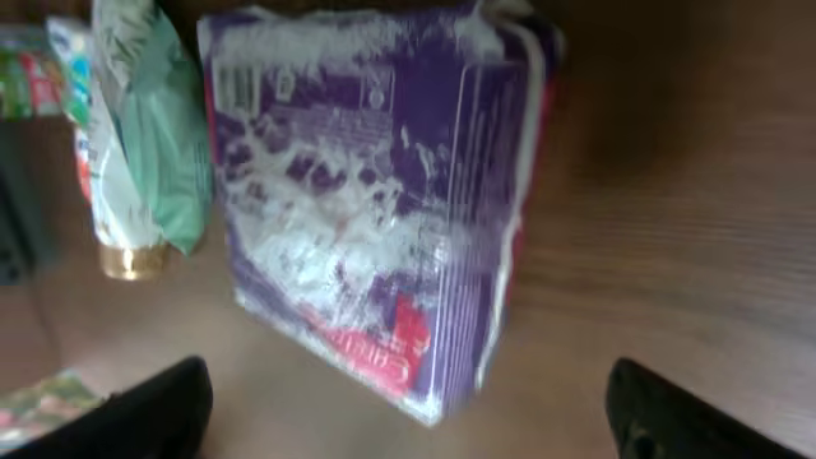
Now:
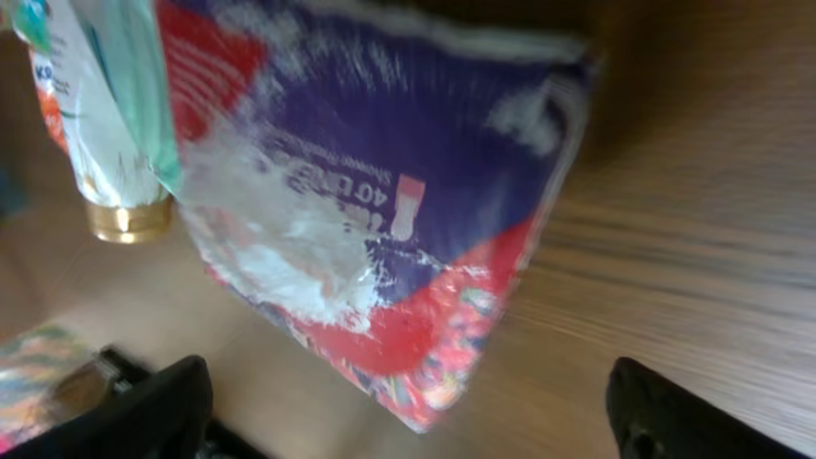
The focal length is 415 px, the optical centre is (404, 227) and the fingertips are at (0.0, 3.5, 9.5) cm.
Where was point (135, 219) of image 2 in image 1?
[138, 260]
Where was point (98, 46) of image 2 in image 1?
[119, 124]
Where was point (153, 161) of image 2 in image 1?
[152, 210]
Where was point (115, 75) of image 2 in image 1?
[129, 146]
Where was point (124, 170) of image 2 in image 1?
[132, 219]
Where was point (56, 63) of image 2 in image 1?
[90, 136]
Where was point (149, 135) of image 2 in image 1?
[151, 190]
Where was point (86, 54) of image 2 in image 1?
[111, 130]
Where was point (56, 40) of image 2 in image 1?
[93, 120]
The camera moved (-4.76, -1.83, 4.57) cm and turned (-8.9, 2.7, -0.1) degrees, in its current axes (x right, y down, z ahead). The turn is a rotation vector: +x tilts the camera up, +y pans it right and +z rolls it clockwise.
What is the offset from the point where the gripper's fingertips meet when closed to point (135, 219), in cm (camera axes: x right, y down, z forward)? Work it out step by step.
Match in image 1: (138, 260)
Lens distortion: small
Corrected for the turn = (138, 260) rotated by (8.9, -2.7, 0.1) degrees = (110, 195)
Parallax in x = 110 - 135 = -25 px
Pixels from centre = 110 - 404 = -294 px
Depth = (focal length * move right - pixels from centre * move ahead) / parallax = (415 * (-4.76) - (-294) * 4.57) / (-25) = (-1975.4 - (-1343.58)) / (-25) = -631.82 / (-25) = 25.3 cm
Right of the camera = (x - centre x) * depth / focal length = (135 - 404) * 25.3 / 415 = -16.4 cm
Down from the camera = (y - centre y) * depth / focal length = (219 - 227) * 25.3 / 415 = -0.5 cm
From the fingertips = (right, down, depth) - fingertips = (-16.4, -0.5, 25.3) - (0.0, 3.5, 9.5) = (-16.4, -4.0, 15.8) cm
Between the fingers? no
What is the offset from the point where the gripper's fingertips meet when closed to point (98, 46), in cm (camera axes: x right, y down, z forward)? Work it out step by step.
Match in image 1: (119, 124)
Lens distortion: small, but the parallax is too slight for a reliable depth
Depth ≈ 16.3 cm
Right of the camera ≈ -12.2 cm
Down from the camera ≈ -7.2 cm
From the fingertips = (right, down, depth) - fingertips = (-12.2, -7.2, 16.3) - (0.0, 3.5, 9.5) = (-12.2, -10.7, 6.8) cm
Between the fingers? no
